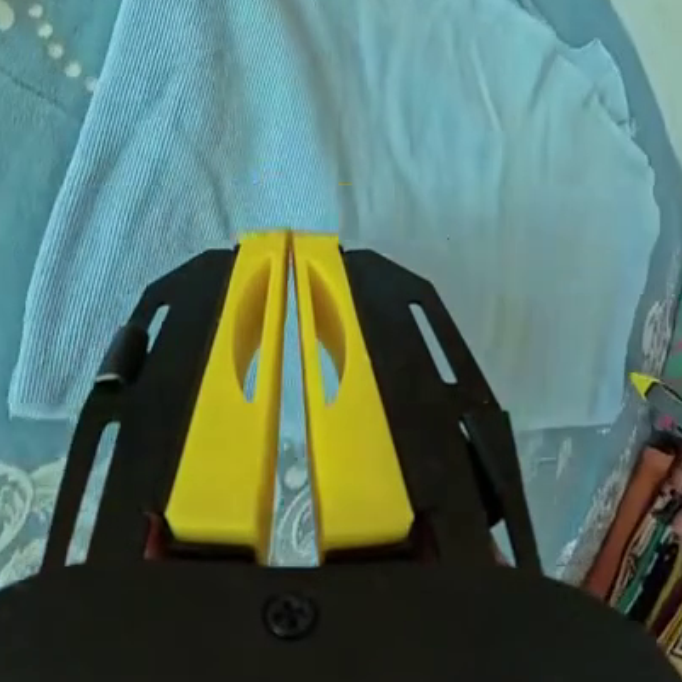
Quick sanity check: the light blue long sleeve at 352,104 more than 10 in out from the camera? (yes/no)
Yes
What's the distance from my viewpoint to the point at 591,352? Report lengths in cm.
Seen from the camera, the point at 591,352 lies at a depth of 79.5 cm.
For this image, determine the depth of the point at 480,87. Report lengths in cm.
The distance between the lens and the point at 480,87 is 49.5 cm.
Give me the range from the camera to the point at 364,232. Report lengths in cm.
The estimated depth of the point at 364,232 from the camera is 41.1 cm.
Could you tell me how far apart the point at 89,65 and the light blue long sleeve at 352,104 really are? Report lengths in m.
The estimated distance from the light blue long sleeve at 352,104 to the point at 89,65 is 0.225 m.
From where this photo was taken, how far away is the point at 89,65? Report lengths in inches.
The estimated depth of the point at 89,65 from the camera is 10.3 in.
